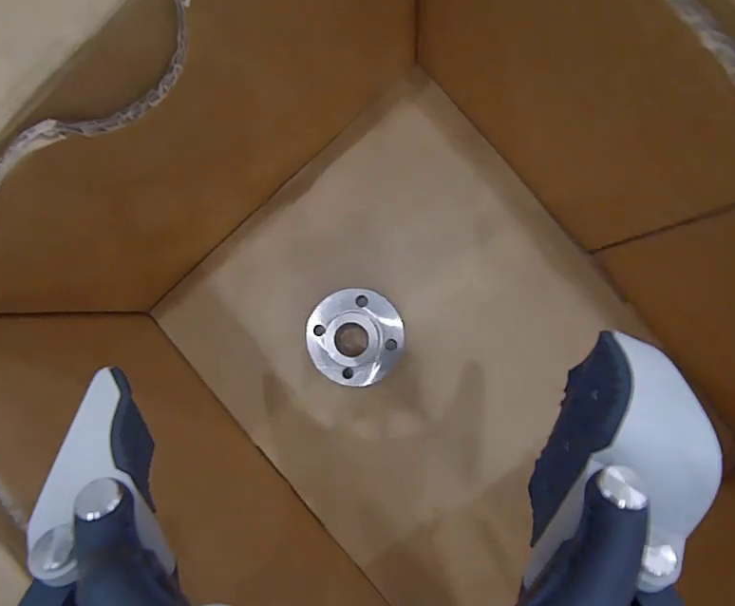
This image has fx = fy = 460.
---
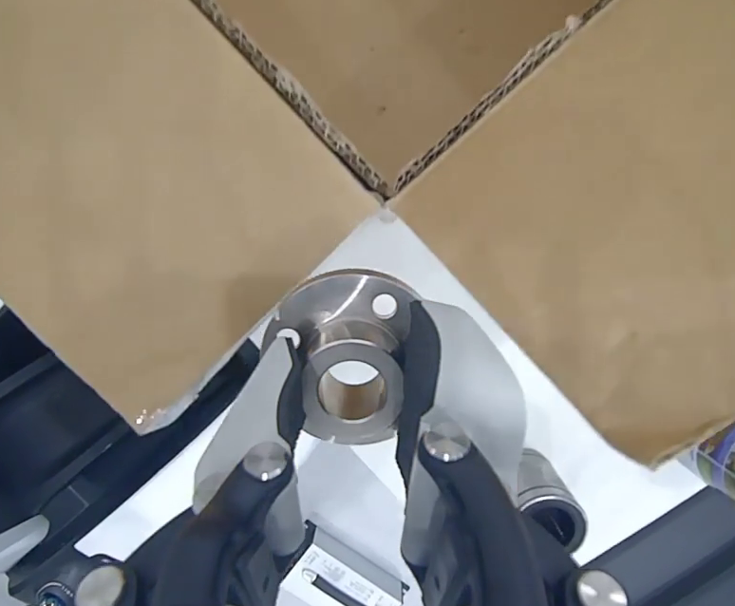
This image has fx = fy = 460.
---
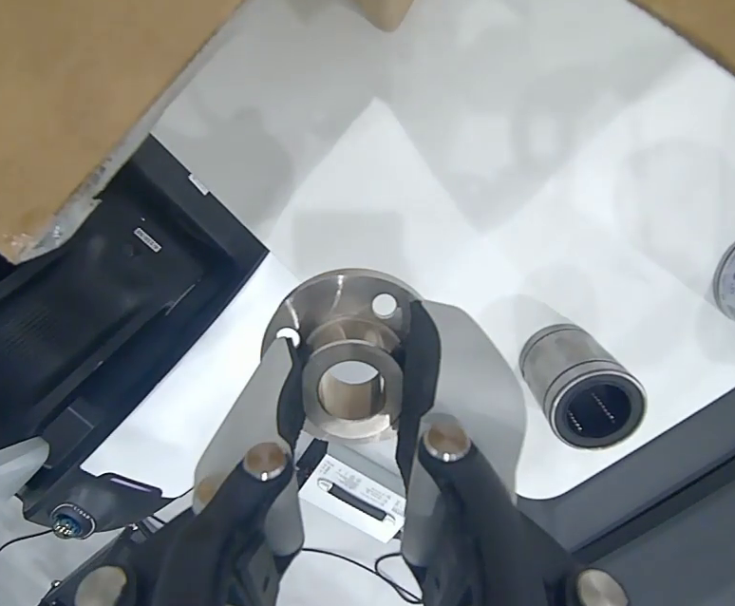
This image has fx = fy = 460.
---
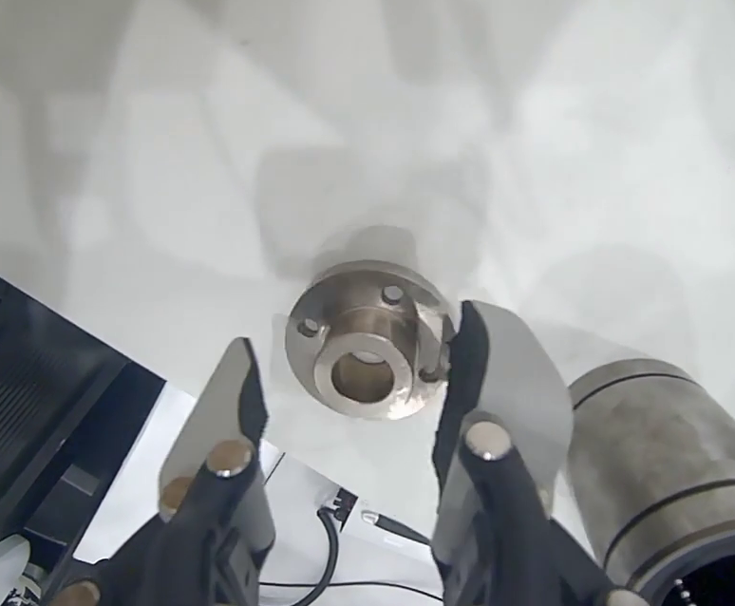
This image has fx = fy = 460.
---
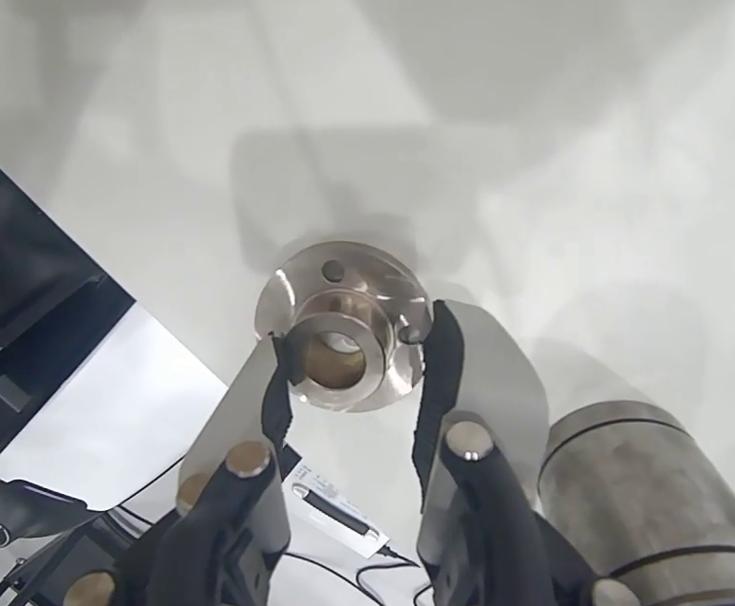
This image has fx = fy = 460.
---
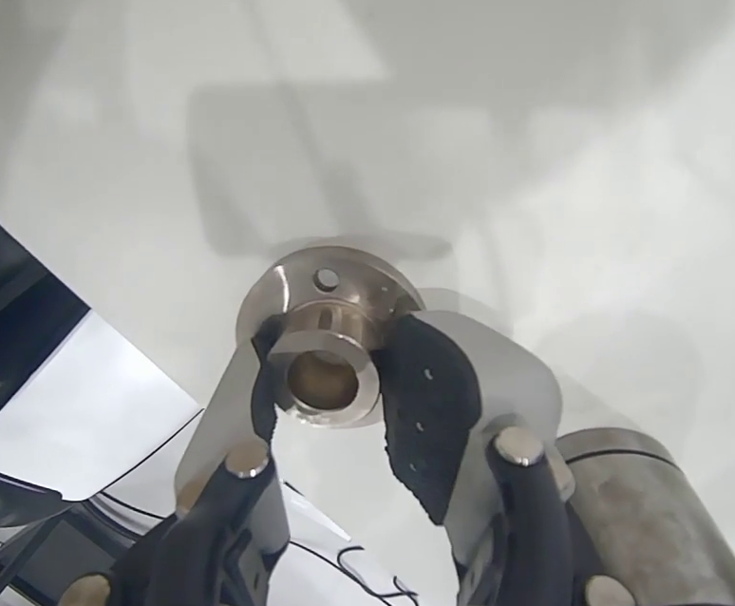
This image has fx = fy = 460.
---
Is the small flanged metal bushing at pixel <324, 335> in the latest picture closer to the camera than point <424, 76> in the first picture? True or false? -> true
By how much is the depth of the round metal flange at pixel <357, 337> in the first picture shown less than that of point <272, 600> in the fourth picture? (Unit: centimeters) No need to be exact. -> 77 cm
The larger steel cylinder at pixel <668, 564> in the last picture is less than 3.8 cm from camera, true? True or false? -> false
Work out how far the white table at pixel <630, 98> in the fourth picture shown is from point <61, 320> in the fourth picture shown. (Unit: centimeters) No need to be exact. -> approximately 61 cm
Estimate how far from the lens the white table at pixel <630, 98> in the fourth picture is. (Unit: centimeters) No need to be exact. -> approximately 12 cm
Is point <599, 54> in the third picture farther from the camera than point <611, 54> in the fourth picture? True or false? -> true
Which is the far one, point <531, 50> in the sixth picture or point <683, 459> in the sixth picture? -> point <683, 459> in the sixth picture
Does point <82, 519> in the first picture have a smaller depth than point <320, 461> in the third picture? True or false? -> true
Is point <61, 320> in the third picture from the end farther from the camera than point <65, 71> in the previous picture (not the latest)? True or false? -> true
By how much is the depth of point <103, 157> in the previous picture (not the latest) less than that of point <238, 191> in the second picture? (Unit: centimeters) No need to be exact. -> 3 cm
